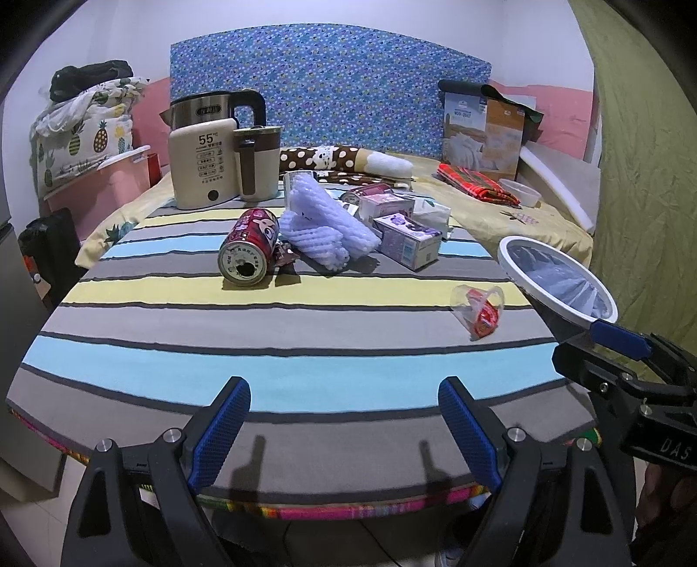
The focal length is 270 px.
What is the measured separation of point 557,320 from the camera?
0.262 meters

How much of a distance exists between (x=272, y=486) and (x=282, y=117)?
1587mm

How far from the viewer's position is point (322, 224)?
0.869 ft

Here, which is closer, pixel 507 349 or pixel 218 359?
pixel 218 359

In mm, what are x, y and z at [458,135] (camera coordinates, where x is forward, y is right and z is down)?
(1168, 618, -938)

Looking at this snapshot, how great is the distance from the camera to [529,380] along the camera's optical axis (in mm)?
174

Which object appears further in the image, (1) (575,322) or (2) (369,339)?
(1) (575,322)

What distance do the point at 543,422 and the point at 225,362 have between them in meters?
0.236

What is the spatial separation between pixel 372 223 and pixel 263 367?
0.219 m

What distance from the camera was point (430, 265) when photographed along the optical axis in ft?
0.972

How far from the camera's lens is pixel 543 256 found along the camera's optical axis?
16.12 inches

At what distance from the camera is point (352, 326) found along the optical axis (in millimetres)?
211

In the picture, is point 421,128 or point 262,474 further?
point 421,128

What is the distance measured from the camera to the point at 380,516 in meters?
0.108

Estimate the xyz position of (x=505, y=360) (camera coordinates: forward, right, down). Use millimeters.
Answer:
(192, 133, 45)

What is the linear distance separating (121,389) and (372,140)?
63.37 inches

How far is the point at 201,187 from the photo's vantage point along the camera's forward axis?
38.9cm

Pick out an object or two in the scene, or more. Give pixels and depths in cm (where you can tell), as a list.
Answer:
- brown mug (258, 162): 38.0 cm
- steel kettle (205, 171): 37.4 cm
- red can (248, 249): 22.1 cm
- white foam net (322, 226)
- striped table (306, 340): 19.6 cm
